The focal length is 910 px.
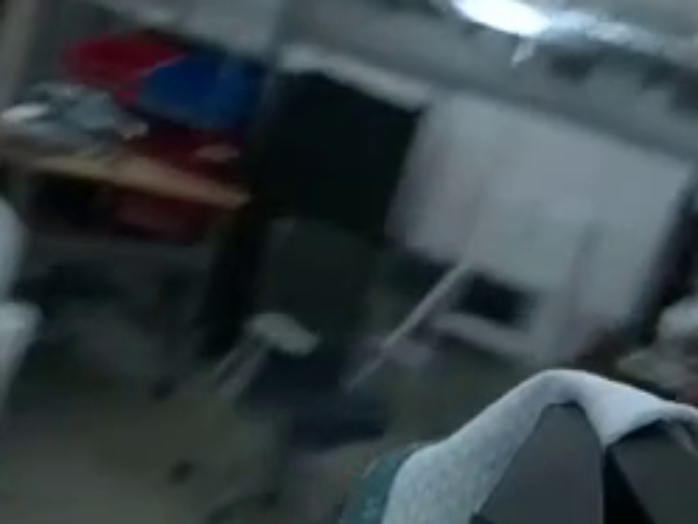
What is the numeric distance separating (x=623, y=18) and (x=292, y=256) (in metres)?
2.122

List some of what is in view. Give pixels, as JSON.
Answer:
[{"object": "teal fabric", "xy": [461, 508]}]

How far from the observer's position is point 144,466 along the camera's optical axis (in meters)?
3.263

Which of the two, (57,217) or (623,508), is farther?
(57,217)

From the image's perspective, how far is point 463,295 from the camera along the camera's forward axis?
503.5cm

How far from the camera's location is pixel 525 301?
193.60 inches

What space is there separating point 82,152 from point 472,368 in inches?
91.25

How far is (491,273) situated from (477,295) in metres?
0.147

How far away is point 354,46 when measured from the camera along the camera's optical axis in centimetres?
548.9

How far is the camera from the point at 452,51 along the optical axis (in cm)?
527.8

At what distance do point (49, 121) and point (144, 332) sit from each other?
35.50 inches

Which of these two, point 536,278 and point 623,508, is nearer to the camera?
point 623,508

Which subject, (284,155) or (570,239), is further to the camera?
(570,239)

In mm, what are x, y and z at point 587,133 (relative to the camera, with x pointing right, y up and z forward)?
(1326, 718, 4921)

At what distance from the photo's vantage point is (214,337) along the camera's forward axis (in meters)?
3.803

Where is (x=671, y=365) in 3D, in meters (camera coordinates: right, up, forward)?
(0.824, -0.266, 2.216)

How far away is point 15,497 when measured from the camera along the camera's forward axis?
2869mm

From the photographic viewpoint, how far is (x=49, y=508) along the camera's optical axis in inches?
111.87
